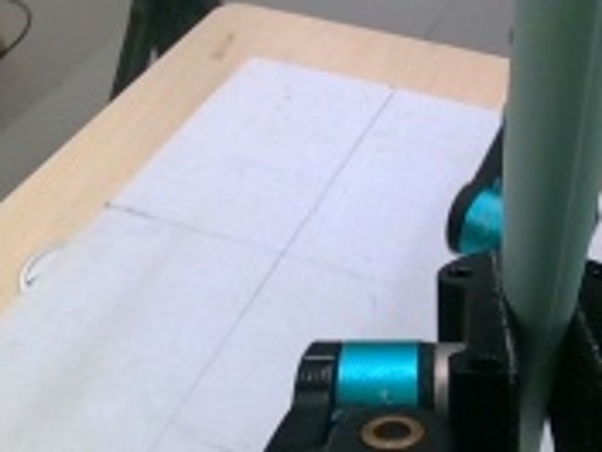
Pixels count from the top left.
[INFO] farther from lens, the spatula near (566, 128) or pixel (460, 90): pixel (460, 90)
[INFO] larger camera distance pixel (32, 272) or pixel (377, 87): pixel (377, 87)
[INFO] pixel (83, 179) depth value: 0.582 m
